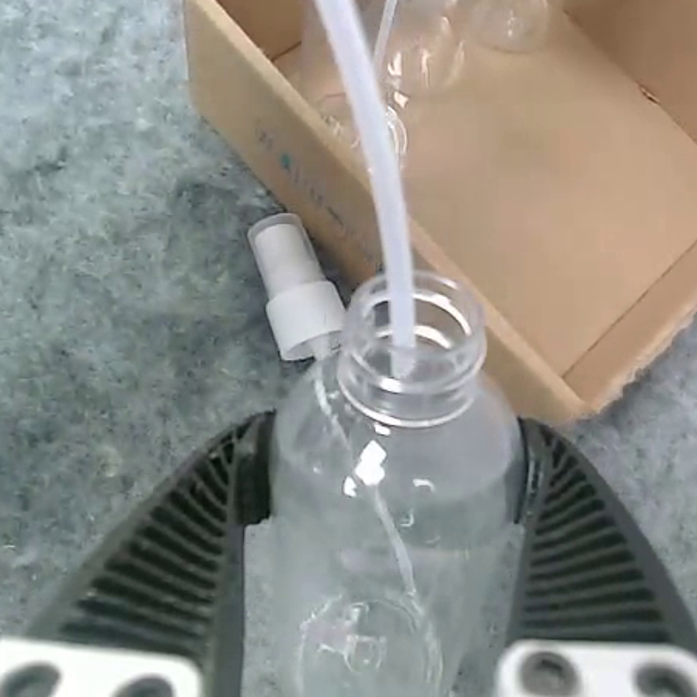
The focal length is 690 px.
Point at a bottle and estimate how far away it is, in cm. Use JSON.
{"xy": [397, 465], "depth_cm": 11.6}
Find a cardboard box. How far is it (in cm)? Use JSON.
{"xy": [594, 178], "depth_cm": 26.9}
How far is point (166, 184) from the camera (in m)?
0.233
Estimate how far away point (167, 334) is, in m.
0.217
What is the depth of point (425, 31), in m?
0.269
